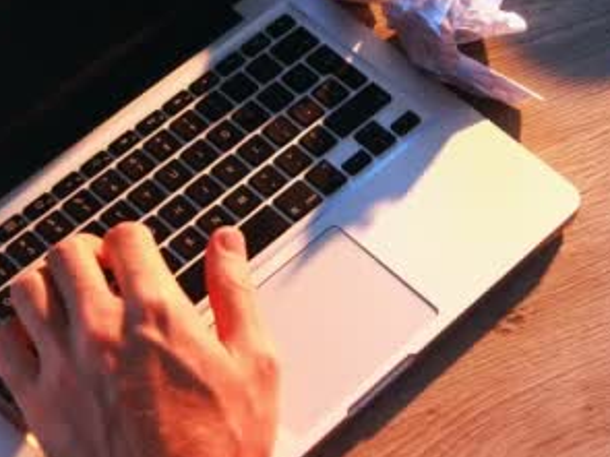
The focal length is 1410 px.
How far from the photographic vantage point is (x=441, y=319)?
80 cm

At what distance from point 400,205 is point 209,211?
0.11m

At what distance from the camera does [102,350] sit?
2.51 ft

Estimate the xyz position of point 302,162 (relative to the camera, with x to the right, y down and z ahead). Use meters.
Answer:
(0.00, -0.04, 0.86)

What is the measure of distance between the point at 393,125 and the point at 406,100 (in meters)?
0.02

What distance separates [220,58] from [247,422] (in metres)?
0.26

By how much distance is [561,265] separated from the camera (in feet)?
2.74

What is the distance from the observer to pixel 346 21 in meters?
0.92

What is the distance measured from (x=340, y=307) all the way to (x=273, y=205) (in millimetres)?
76

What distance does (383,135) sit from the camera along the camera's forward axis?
867mm

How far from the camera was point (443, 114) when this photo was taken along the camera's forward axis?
0.88 metres

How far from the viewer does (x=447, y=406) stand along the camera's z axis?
2.58ft

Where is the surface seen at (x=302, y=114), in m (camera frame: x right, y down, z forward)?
(0.00, -0.07, 0.87)

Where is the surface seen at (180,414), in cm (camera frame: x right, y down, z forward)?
(-7, 10, 76)

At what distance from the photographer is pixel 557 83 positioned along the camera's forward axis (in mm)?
908

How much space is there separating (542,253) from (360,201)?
0.11 metres

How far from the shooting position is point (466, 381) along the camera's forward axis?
80 centimetres

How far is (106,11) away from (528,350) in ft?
1.06
